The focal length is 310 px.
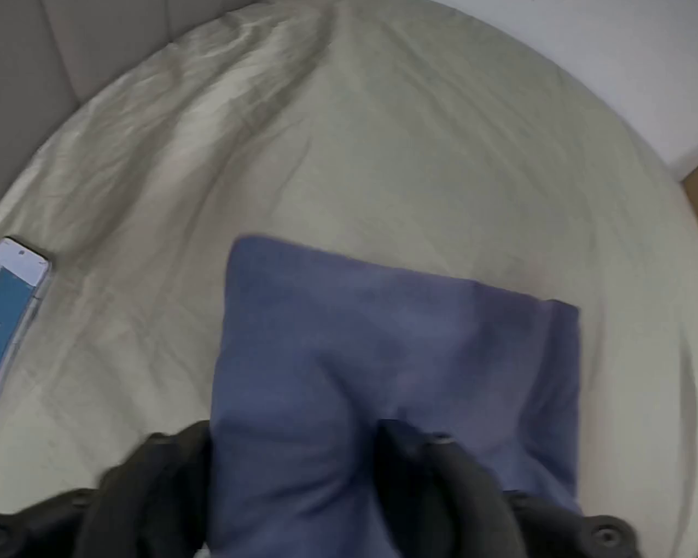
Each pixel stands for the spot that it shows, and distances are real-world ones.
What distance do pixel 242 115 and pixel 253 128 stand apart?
0.023 meters

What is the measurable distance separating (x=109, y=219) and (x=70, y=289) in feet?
0.190

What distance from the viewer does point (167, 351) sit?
0.149 meters

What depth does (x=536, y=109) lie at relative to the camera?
0.399 meters

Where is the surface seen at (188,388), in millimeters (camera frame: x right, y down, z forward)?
(-85, 59, 144)

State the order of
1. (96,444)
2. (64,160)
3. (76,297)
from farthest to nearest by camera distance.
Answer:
1. (64,160)
2. (76,297)
3. (96,444)

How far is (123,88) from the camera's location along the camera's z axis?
9.24 inches

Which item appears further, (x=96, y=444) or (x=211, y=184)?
(x=211, y=184)

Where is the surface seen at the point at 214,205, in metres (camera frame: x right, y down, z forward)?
(-0.092, -0.052, 0.197)

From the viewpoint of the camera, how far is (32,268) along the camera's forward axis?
0.143 meters

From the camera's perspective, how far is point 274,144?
9.12 inches

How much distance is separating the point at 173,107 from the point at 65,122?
131 mm

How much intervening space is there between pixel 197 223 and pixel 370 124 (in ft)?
0.590

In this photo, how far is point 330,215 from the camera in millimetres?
215

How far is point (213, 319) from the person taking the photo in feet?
0.543

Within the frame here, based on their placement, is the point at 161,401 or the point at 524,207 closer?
the point at 161,401

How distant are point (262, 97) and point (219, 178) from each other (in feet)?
0.368

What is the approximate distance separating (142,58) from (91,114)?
12.2 centimetres

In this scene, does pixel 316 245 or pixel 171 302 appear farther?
pixel 316 245

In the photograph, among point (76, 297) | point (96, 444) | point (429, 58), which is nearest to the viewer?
point (96, 444)

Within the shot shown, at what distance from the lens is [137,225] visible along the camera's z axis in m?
0.176

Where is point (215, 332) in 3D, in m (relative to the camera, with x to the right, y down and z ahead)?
(-0.075, 0.031, 0.163)

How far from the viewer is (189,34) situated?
30.9cm
